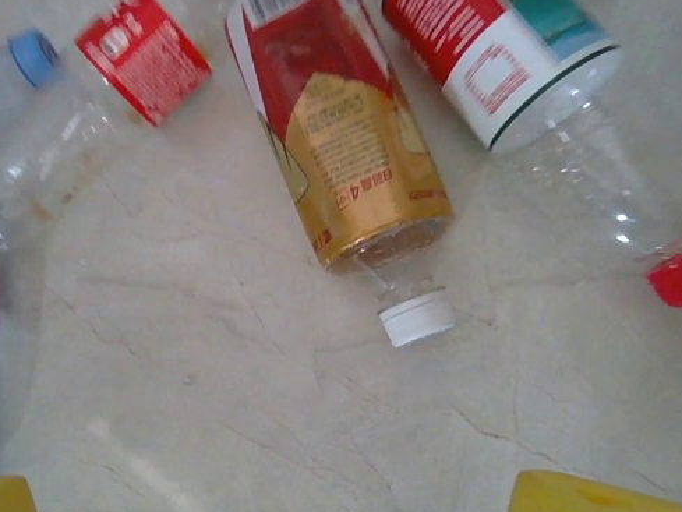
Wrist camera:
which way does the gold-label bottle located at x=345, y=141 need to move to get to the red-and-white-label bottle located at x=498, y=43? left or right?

Right.

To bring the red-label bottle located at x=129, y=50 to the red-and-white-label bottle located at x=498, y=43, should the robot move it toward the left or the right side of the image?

Right.

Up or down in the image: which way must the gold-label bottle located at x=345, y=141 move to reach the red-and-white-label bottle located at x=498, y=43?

Up.

